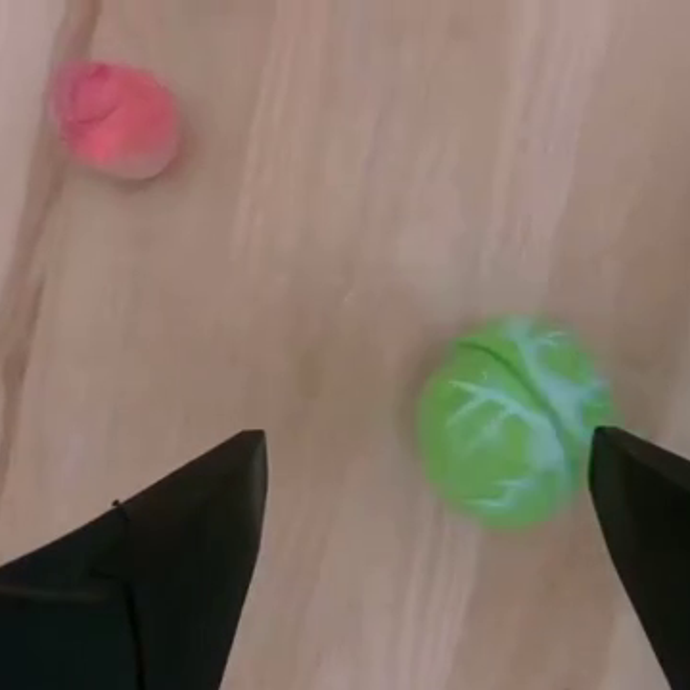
Is the green ball's pixel x-coordinate less than half the image width? No
Should someone behind the camera, looking the same way, grab the green ball with their left or right hand if they want to reach across their body? Left
